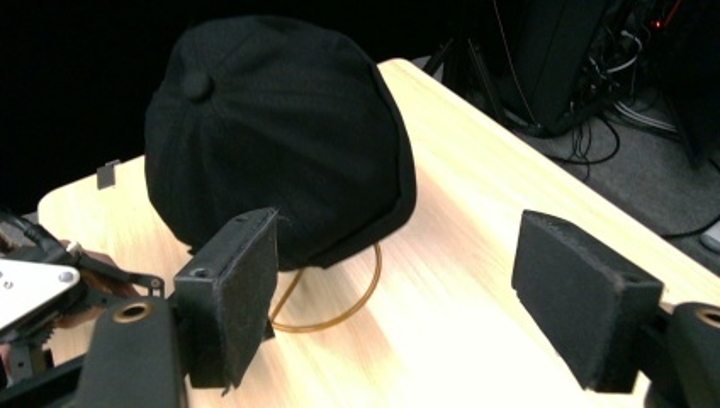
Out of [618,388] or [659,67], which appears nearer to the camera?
[618,388]

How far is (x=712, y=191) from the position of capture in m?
1.23

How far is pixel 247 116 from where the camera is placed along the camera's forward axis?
192 mm

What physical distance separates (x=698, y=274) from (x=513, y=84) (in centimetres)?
120.2

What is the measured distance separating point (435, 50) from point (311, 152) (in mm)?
1509

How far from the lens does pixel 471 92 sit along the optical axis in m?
1.58

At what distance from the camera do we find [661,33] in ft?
4.55

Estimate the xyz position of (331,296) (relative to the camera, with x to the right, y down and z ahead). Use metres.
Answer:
(-0.028, 0.095, 0.379)

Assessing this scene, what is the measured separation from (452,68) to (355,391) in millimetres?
1366

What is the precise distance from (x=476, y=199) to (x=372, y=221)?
255 millimetres

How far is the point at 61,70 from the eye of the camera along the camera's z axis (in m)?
0.92

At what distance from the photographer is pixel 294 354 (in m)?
0.34

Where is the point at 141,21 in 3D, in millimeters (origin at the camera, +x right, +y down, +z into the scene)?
(-555, -466, 935)

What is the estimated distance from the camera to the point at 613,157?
135.8 cm

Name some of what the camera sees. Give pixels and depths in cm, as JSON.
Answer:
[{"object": "cap", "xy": [272, 135], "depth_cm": 19.6}]

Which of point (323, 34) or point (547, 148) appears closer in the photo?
point (323, 34)

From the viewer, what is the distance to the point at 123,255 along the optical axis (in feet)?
1.41

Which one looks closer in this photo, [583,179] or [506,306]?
[506,306]
